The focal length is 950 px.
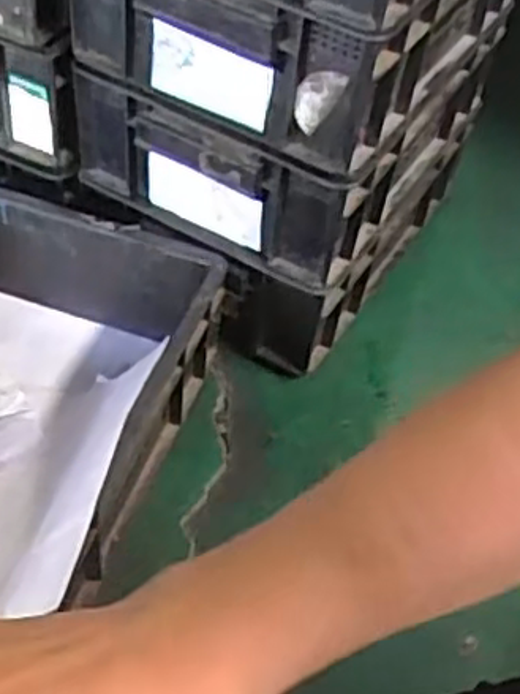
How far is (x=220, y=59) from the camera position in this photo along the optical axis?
0.646 m

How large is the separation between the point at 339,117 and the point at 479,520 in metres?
0.400

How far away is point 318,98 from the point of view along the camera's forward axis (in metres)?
0.632

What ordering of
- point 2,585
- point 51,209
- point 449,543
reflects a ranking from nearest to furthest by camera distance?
point 449,543
point 2,585
point 51,209

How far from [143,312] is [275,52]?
0.294m

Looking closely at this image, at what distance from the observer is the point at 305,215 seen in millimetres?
708

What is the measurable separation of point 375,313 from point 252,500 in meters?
0.235

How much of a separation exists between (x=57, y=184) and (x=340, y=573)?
0.621 metres

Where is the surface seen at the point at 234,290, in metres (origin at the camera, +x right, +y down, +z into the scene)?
(-0.021, -0.047, 0.786)

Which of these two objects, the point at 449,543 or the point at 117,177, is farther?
the point at 117,177

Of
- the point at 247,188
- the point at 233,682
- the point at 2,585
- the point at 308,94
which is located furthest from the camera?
the point at 247,188

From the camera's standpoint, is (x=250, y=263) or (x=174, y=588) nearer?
(x=174, y=588)

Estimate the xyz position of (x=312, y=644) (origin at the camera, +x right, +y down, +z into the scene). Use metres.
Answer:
(0.015, 0.083, 0.271)

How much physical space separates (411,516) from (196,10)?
17.15 inches

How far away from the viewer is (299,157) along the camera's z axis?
2.200ft

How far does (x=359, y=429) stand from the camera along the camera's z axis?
81.1 centimetres

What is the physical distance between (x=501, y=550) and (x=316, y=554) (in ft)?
0.221

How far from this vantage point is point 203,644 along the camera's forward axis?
25.9 centimetres

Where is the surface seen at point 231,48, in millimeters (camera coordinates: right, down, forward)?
(-19, -199, 632)

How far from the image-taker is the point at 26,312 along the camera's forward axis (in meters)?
0.856

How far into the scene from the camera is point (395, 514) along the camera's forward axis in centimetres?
29.1

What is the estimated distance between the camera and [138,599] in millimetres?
275

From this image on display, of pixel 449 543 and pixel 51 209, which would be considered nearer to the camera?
pixel 449 543
